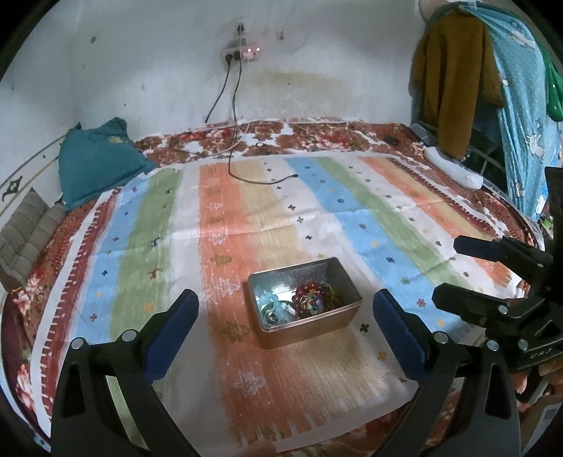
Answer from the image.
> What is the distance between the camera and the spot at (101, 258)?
35.4 cm.
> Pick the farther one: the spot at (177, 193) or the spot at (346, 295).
The spot at (177, 193).
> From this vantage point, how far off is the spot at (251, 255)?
41.0 cm.
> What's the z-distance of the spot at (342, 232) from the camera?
47.1 cm.
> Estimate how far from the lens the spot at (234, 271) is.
37.2 cm.
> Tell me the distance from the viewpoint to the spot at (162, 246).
40.1 cm.
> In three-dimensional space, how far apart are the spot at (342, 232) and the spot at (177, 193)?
46.4 cm.
